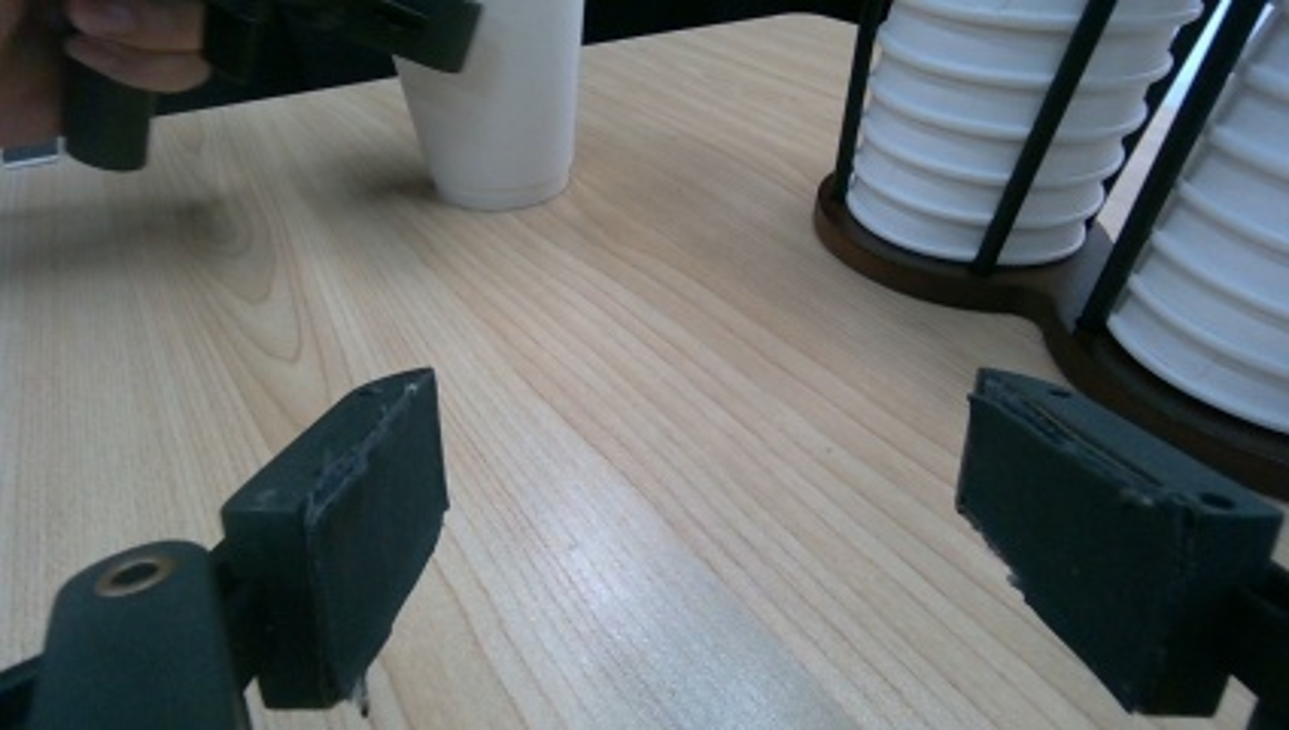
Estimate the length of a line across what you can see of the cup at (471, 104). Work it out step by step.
Physical size ≈ 6.5 cm
Opposite edges: (408, 104), (576, 104)
Apparent size = 576 - 408 = 168 px
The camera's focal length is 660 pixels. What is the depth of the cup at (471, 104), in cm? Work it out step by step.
Depth = focal length × physical size / apparent size = 660 × 6.5 / 168 = 25.5 cm
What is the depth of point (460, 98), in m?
0.246
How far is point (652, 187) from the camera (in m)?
0.297
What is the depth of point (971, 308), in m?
0.225
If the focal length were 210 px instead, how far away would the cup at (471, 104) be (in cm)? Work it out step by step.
Depth = focal length × physical size / apparent size = 210 × 6.5 / 168 = 8.1 cm
